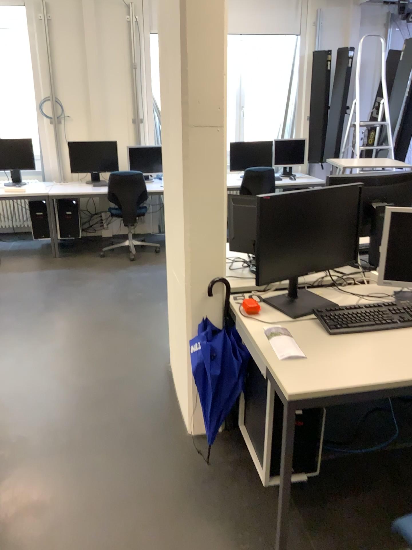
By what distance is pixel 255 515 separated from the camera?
1.85m

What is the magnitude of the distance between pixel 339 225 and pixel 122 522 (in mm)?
1516

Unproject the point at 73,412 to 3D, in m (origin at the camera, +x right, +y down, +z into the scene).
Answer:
(-0.71, 0.77, 2.48)

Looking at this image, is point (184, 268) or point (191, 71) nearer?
point (191, 71)

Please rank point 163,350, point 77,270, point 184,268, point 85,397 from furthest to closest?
point 77,270 → point 163,350 → point 85,397 → point 184,268

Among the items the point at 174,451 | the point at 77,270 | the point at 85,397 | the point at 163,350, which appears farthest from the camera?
the point at 77,270

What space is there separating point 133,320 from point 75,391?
38.0 inches

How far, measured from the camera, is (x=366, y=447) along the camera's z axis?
2.21 m

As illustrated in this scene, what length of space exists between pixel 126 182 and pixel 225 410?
11.1ft

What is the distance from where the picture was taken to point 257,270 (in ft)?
6.22

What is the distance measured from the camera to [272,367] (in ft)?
5.07

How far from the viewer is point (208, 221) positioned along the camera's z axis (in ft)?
6.51

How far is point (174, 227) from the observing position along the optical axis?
202 cm

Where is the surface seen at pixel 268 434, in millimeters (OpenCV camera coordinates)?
(217, 566, 1575)

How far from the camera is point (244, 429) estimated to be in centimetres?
207

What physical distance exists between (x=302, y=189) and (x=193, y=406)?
124 cm

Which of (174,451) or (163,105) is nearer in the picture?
(163,105)

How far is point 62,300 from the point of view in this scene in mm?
3941

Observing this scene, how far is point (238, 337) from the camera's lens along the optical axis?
2039mm

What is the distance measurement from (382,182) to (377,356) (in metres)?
1.26

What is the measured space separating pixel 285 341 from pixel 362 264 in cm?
88

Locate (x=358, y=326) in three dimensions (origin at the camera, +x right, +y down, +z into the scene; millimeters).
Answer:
(601, 226, 1800)

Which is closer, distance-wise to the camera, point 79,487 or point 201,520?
point 201,520
